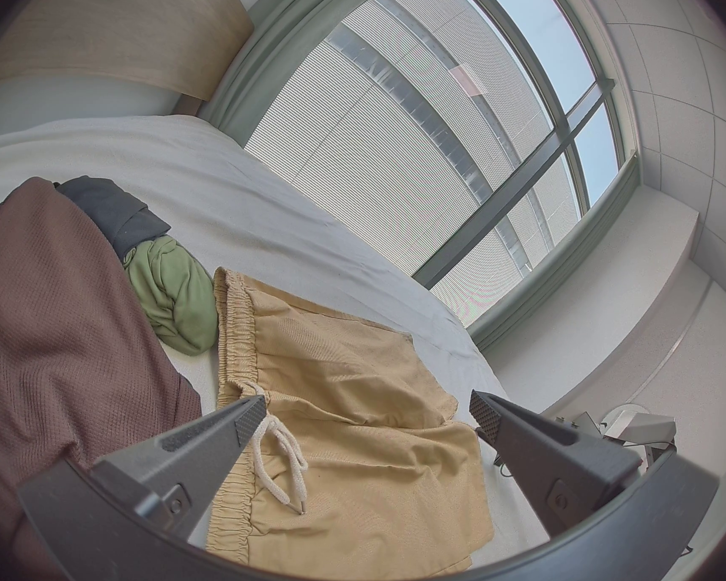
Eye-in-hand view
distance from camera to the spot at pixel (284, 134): 88.9cm
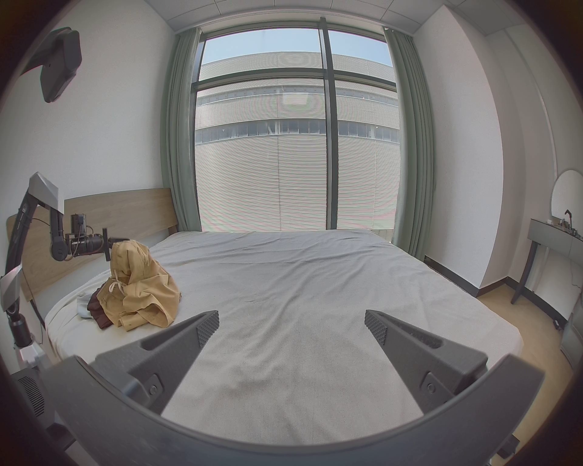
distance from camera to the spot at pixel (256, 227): 160.7cm
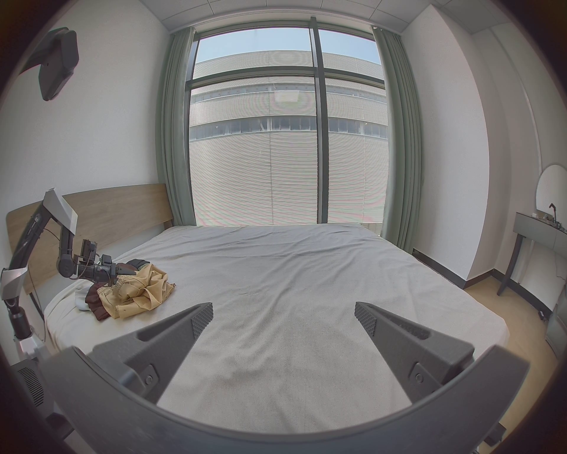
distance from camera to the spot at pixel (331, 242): 99.2cm
